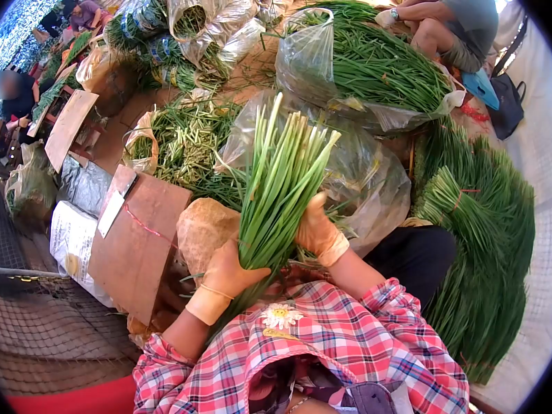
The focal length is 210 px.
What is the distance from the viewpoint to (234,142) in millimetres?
603

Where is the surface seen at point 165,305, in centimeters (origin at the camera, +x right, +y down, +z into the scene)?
(-39.5, 35.6, 62.8)

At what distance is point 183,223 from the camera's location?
16.55 inches

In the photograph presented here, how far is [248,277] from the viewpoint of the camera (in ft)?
1.031

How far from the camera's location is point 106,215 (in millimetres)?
573

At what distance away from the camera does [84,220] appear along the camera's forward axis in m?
0.674

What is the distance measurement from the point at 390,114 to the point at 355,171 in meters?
0.239

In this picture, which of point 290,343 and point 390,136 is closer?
point 290,343

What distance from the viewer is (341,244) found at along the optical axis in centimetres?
33.5

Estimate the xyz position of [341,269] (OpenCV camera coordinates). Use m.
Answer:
(0.109, 0.103, 0.327)

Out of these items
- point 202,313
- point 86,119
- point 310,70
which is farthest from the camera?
point 86,119

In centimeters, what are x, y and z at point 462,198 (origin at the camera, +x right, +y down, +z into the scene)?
(66.8, -2.9, 53.3)

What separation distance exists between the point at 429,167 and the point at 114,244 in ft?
3.942

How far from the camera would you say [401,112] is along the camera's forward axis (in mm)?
461

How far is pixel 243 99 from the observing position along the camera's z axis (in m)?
0.915

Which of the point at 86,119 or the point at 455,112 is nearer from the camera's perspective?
the point at 455,112

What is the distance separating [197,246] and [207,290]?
5.44 inches

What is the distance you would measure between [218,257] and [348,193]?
1.487 ft

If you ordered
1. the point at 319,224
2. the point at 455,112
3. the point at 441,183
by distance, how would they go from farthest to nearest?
the point at 455,112 > the point at 441,183 > the point at 319,224

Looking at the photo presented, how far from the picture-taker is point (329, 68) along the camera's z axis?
1.378 feet

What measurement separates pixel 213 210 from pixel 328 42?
50.4 cm

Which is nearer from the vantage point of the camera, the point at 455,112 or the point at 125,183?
the point at 125,183

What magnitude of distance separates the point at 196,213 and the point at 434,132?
927 millimetres
